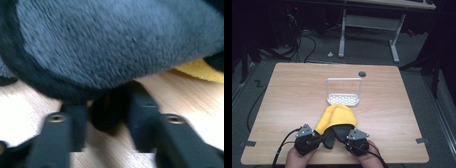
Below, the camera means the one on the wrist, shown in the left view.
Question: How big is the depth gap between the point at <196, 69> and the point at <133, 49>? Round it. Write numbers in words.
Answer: Four centimetres

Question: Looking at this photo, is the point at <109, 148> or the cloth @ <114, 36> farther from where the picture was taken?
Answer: The point at <109, 148>

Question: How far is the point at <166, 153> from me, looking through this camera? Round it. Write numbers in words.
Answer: Six centimetres

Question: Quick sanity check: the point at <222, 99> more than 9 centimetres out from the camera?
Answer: Yep

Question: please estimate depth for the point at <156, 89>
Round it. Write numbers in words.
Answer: Thirteen centimetres

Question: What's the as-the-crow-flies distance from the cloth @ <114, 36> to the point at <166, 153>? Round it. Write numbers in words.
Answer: Five centimetres

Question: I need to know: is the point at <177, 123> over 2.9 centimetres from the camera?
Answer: Yep

